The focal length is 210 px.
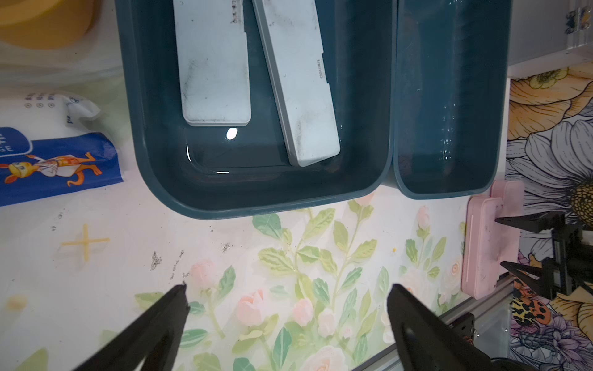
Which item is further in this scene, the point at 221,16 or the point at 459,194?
the point at 459,194

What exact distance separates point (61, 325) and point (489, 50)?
64.4cm

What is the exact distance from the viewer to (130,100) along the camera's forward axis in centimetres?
13.6

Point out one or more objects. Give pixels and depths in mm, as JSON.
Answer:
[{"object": "blue printed packet", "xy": [58, 163], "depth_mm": 163}]

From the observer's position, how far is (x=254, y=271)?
256mm

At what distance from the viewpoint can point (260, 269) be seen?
0.849 feet

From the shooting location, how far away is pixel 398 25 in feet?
0.75

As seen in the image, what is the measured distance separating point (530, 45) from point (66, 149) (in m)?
0.66

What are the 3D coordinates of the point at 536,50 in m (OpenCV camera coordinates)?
(0.427, -0.209, 0.359)

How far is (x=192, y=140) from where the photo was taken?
0.22m

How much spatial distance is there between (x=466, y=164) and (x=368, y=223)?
0.22m

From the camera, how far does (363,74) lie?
0.26 metres

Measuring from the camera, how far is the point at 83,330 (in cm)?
19.2

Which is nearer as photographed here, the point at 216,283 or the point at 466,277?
the point at 216,283

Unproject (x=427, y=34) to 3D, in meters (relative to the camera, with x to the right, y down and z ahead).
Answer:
(0.231, -0.227, 0.349)

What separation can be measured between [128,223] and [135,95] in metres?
0.12

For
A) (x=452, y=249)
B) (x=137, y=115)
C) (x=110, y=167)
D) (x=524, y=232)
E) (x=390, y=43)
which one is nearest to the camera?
(x=137, y=115)

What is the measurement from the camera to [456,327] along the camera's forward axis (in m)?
0.44
